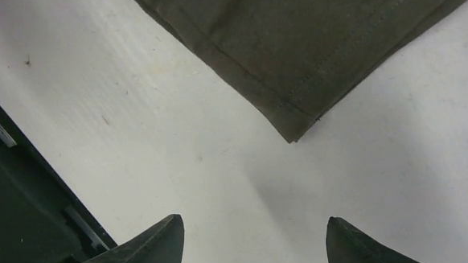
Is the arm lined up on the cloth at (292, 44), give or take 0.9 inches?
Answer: nope
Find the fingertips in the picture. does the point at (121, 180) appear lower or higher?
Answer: higher
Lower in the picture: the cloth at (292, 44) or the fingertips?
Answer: the fingertips
